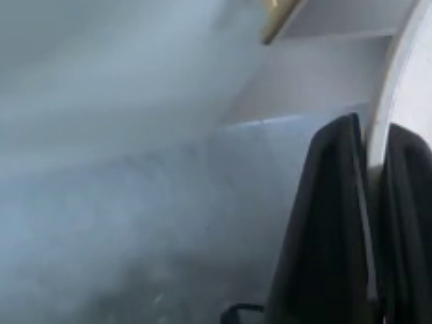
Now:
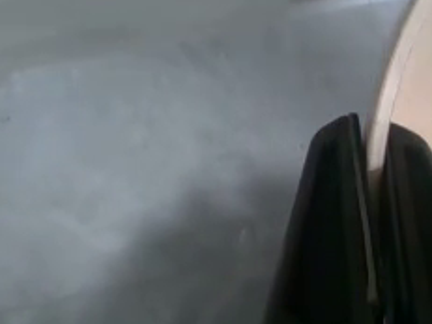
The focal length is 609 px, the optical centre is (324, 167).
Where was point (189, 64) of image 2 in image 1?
[129, 167]
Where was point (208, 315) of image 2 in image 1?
out of view
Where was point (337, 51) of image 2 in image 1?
[239, 157]
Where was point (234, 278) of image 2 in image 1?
out of view
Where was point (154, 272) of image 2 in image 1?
out of view
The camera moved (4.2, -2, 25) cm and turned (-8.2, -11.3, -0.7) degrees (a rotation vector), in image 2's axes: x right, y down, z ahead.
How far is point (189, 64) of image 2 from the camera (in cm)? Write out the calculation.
Same point in image 1: (129, 167)
Lens distortion: small
Corrected for the turn = (129, 167) rotated by (8.2, 11.3, 0.7) degrees = (255, 79)
Disparity in x = 255 - 189 = 66 px
Pixels from centre = 255 - 324 = -69 px
Depth = (focal length * move right - pixels from centre * move ahead) / disparity = (609 * 4.2 - (-69) * 25) / 66 = (2557.8 - (-1725)) / 66 = 4282.8 / 66 = 64.9 cm
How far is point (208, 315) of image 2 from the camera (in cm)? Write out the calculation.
Same point in image 1: out of view, so can't triangulate
Depth by eye: about 65.8 cm
